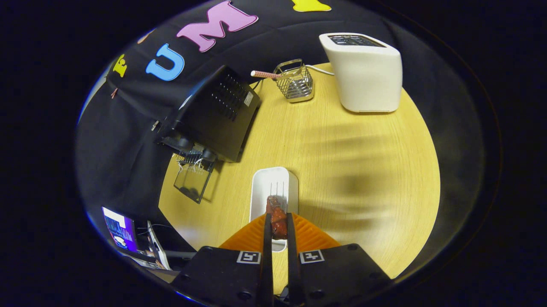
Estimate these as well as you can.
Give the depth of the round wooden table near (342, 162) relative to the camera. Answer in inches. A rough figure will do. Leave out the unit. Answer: 9
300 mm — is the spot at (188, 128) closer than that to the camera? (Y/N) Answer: Y
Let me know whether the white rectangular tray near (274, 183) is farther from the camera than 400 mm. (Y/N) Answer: N
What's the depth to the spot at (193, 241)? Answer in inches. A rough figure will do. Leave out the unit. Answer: 13
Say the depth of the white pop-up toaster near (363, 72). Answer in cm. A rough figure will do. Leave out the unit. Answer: 16
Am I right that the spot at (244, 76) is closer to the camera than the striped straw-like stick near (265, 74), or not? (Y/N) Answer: N
